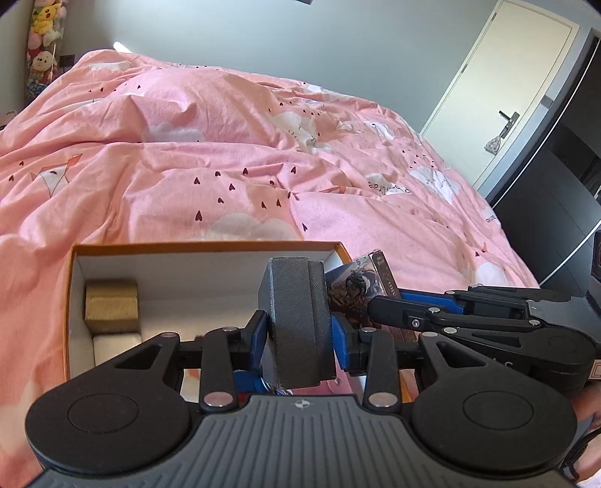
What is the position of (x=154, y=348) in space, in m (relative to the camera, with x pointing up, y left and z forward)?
(-0.035, 0.052, 0.086)

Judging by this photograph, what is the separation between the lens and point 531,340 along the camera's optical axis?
0.10 metres

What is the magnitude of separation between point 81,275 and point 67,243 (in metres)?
0.09

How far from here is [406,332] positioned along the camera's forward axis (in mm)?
179

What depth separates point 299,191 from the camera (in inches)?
20.85

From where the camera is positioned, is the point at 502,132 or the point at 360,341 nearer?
the point at 360,341

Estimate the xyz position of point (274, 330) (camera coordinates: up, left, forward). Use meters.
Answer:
(-0.040, 0.013, 0.136)

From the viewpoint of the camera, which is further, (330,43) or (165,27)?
(330,43)

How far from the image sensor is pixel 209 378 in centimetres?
6.9

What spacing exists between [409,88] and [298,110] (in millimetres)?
1850

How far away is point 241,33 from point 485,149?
201.3 cm

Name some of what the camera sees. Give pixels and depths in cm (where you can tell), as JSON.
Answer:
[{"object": "door", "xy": [507, 94], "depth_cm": 150.0}, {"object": "grey textured case", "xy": [297, 319], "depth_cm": 14.0}, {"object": "small gold box", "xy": [111, 312], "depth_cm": 22.5}, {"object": "orange box", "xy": [203, 248], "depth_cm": 26.4}, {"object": "white box", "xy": [117, 349]}, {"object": "dark wardrobe", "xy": [556, 180]}]

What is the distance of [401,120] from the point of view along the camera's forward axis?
1.28m

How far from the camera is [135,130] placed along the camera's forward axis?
0.47 meters

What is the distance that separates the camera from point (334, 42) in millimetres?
1584

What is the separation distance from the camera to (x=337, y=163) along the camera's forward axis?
26.25 inches

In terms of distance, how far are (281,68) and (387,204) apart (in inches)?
67.53

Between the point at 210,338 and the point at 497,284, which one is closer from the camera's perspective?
the point at 210,338
